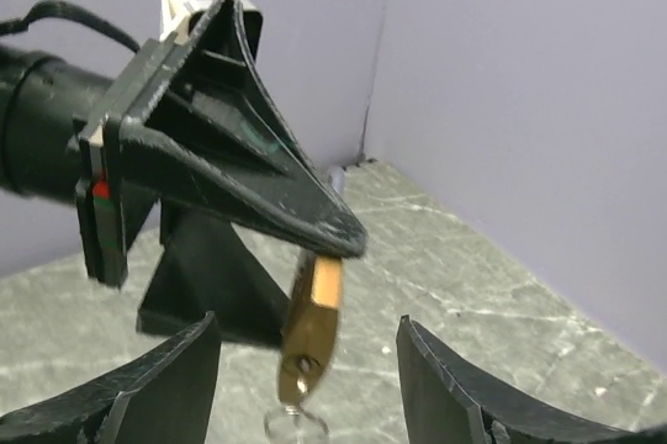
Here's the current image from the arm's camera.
**How far do I need to slide sideways to line up with the padlock at [312, 321]? Give it in mm. Number only. Count left as positive.**
-2

**What is the remaining forward travel for the fingers to reach the padlock at [312, 321]? Give it in mm. Number only.**
5

